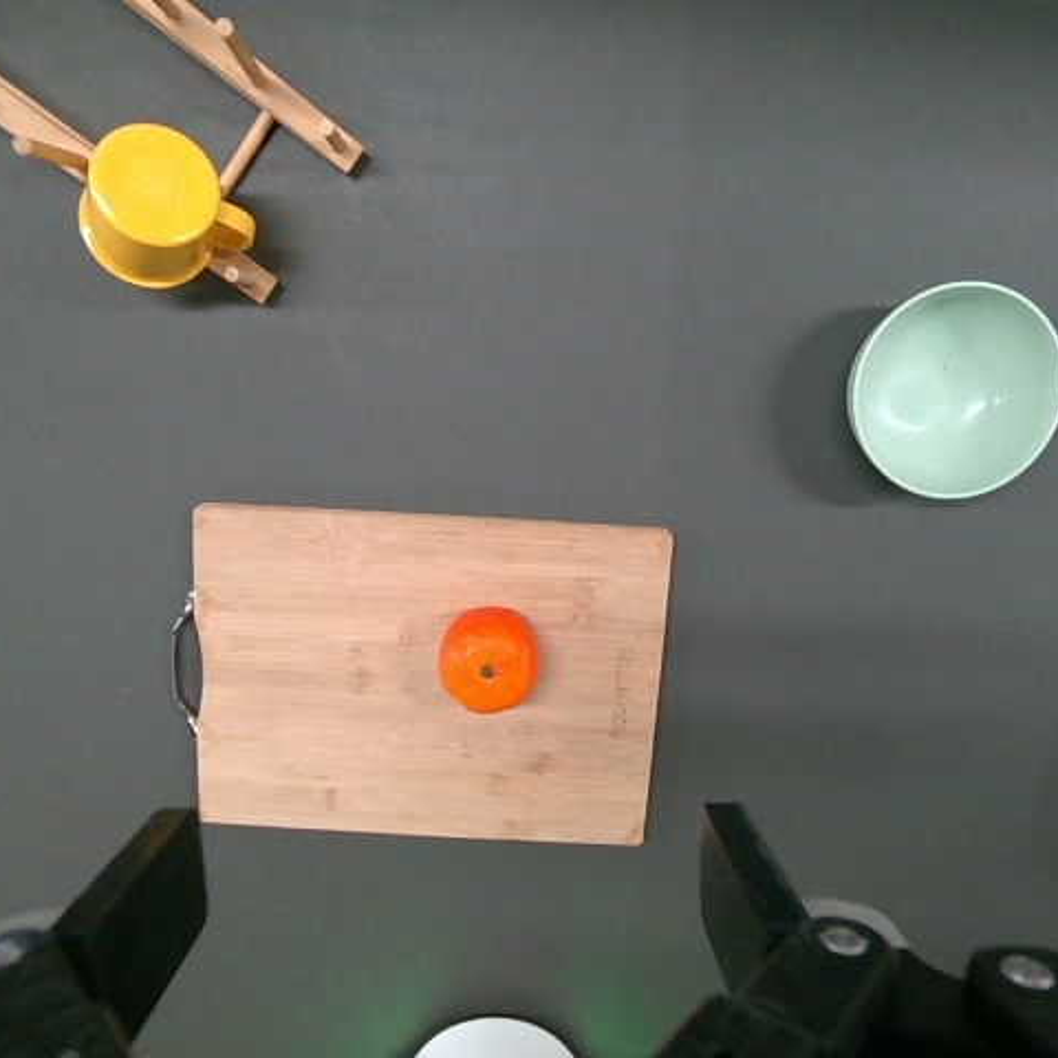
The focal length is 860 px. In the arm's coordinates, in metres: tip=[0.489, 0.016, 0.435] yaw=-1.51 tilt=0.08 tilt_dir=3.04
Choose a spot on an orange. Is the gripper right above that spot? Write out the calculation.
Orange: pixel (490, 644)
Where the gripper would land: (503, 522)
Gap right in the picture ≈ -0.008 m
Gap up in the picture ≈ -0.072 m
Picture right, in the arm's axes = (cos(yaw), sin(yaw)) = (cos(-1.51), sin(-1.51)) = (0.061, -0.998)
Picture up, in the arm's axes = (-sin(yaw), cos(yaw)) = (0.998, 0.061)
Move = gap right × picture right + gap up × picture up = -0.008 × (0.061, -0.998) + (-0.072) × (0.998, 0.061) = (-0.072, 0.004) m
Target = tip + move = (0.489, 0.016) + (-0.072, 0.004) = (0.417, 0.020) m
Length of the move = √((-0.072)² + 0.004²) = 0.072 m
Lined up (within 0.02 m)? 0.072 ≥ 0.02, so no
